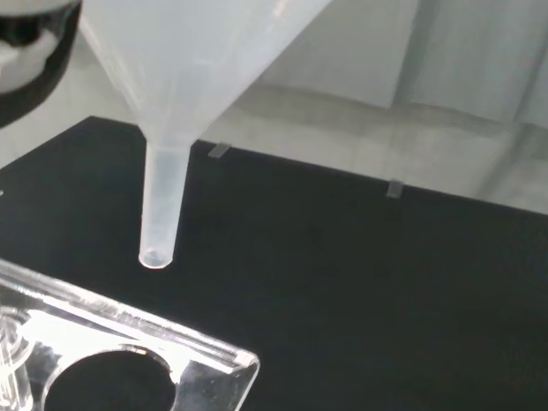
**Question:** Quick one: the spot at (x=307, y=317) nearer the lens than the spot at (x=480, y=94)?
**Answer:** Yes.

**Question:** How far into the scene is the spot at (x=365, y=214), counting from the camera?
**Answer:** 64.7 cm.

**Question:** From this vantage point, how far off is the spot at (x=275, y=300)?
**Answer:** 50.4 cm.

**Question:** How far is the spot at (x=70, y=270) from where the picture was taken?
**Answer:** 51.3 cm.

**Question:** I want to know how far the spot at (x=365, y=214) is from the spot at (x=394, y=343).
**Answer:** 20.6 cm.

